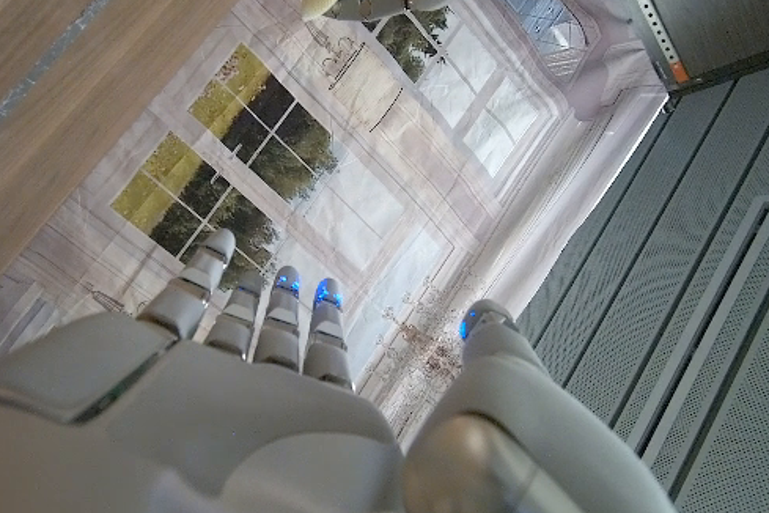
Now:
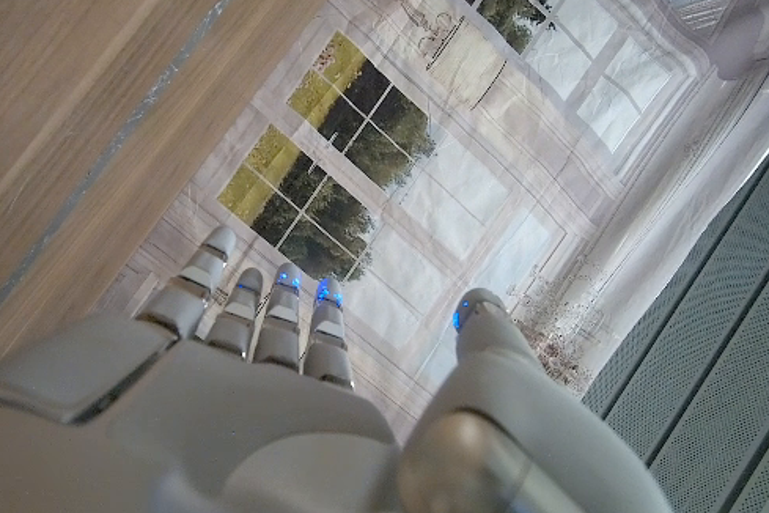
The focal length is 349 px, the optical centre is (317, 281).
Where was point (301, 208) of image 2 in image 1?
[203, 218]
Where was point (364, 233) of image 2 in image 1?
[268, 244]
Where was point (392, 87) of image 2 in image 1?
[296, 103]
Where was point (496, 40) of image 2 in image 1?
[393, 67]
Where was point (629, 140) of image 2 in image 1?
[506, 167]
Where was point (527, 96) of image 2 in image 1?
[420, 122]
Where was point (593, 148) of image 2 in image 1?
[477, 173]
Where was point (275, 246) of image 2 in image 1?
[176, 255]
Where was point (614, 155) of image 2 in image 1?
[493, 179]
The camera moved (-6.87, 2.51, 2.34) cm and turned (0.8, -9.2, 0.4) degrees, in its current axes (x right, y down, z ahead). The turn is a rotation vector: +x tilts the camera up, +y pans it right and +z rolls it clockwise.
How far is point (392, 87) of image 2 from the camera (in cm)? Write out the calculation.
Same point in image 1: (296, 103)
Lens distortion: small, but non-square pixels can throw off triangulation
Depth ≈ 61.1 cm
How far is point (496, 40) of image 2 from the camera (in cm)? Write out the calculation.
Same point in image 1: (393, 67)
Lens distortion: small, but non-square pixels can throw off triangulation
Depth ≈ 62.6 cm
